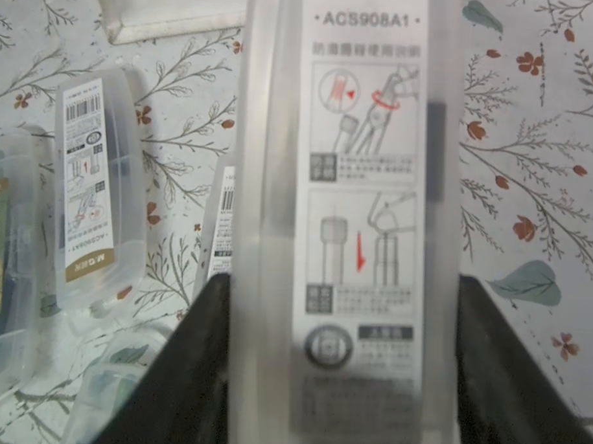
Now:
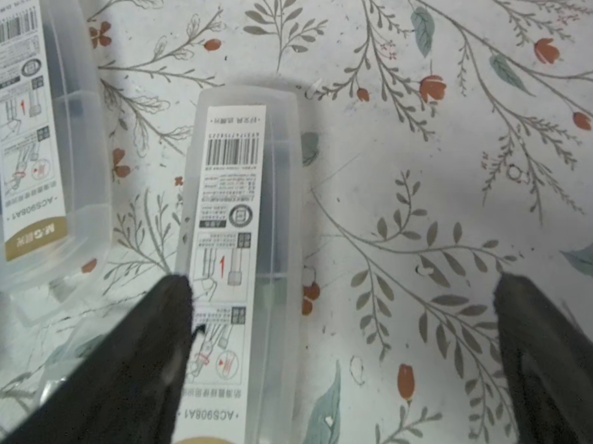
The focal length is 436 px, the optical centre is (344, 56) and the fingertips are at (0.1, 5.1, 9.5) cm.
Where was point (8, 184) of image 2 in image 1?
[71, 224]
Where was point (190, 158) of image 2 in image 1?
[207, 209]
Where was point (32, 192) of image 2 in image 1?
[89, 230]
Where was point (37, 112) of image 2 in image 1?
[96, 171]
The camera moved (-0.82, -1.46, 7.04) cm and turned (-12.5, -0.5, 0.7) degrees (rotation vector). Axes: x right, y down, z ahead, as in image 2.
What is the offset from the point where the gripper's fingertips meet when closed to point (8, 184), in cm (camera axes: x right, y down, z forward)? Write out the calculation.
Match in image 1: (71, 224)
Lens distortion: small
Without the rotation = (71, 224) rotated by (12.5, 0.5, -0.7) degrees = (93, 124)
Shift in x = 93 − 8 = 85 px
Pixels from centre = 93 − 344 = -251 px
Depth = (focal length × move right − pixels from centre × move ahead) ÷ shift = (436 × (-0.82) − (-251) × 7.04) ÷ 85 = (-357.52 − (-1767.04)) ÷ 85 = 1409.52 ÷ 85 = 16.6 cm
Right of the camera ≈ -12.8 cm
Down from the camera ≈ 4.6 cm
From the fingertips = (right, down, depth) − fingertips = (-12.8, 4.6, 16.6) − (0.1, 5.1, 9.5) = (-12.9, -0.5, 7.1) cm
Would closing now pinch that exact spot? no
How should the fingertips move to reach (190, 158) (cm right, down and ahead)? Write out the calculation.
Match in image 1: (207, 209)
Lens distortion: small, but non-square pixels can throw off triangulation
Estimated depth ≈ 17.9 cm
Right of the camera ≈ -6.3 cm
Down from the camera ≈ 3.9 cm
From the fingertips = (right, down, depth) − fingertips = (-6.3, 3.9, 17.9) − (0.1, 5.1, 9.5) = (-6.4, -1.2, 8.4) cm
Would closing now pinch that exact spot? no
